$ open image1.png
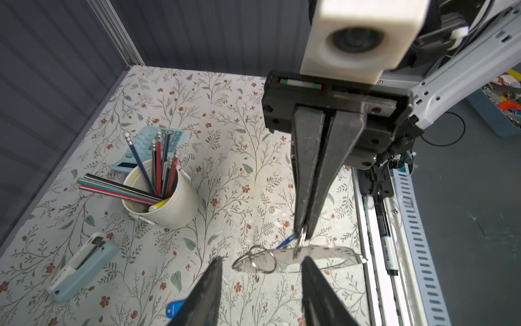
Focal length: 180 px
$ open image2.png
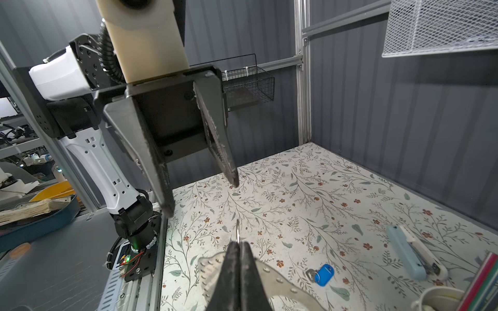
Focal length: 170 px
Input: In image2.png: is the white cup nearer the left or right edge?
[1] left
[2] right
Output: [2]
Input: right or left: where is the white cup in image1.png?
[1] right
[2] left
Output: [2]
